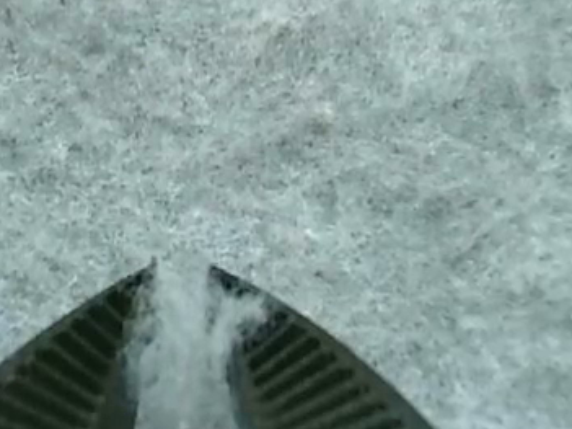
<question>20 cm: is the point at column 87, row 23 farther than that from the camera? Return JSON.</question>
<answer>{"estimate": false}</answer>
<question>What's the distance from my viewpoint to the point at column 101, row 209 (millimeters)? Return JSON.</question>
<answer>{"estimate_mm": 139}</answer>
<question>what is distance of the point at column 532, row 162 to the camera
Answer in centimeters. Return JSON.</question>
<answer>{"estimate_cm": 14.7}</answer>
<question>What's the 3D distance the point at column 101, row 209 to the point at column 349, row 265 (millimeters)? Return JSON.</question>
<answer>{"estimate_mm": 49}</answer>
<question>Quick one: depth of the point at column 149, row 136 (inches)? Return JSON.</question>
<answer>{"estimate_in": 5.5}</answer>
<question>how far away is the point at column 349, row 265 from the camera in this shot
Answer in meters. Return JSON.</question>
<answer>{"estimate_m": 0.143}</answer>
